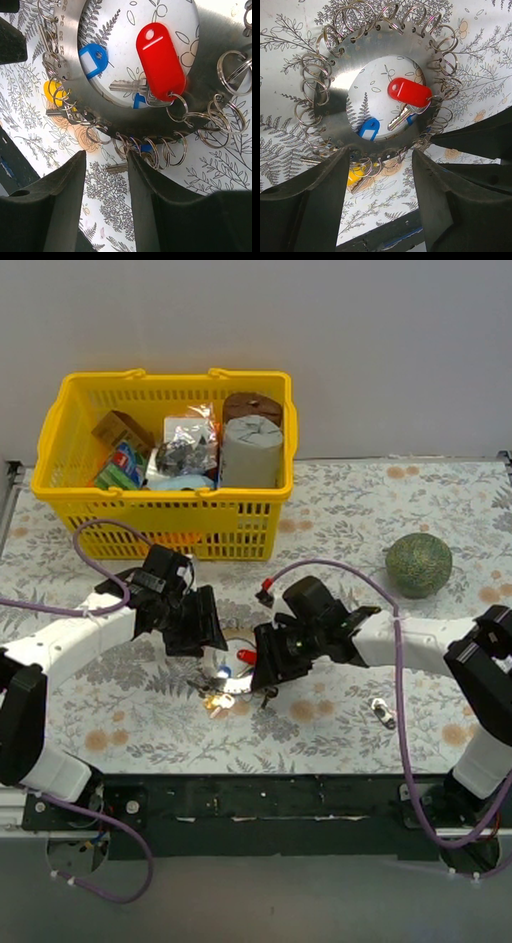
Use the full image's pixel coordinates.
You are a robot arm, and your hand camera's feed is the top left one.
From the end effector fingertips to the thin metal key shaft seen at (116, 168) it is 37 mm.
